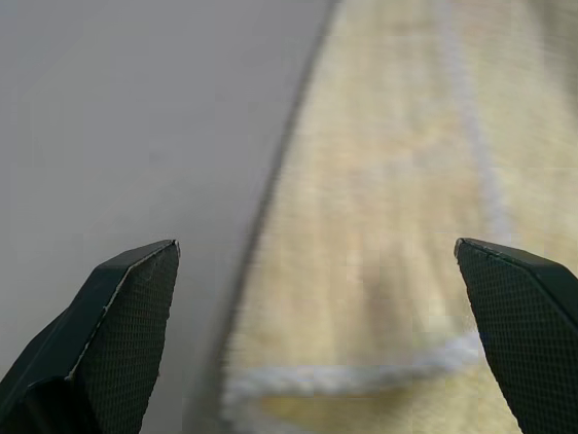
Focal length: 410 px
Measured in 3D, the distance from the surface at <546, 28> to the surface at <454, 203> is 11.9 cm.
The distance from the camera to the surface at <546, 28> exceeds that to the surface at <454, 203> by 4.5 cm.
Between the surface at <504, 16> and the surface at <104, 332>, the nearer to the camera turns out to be the surface at <104, 332>.
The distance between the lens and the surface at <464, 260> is 10.1 cm.
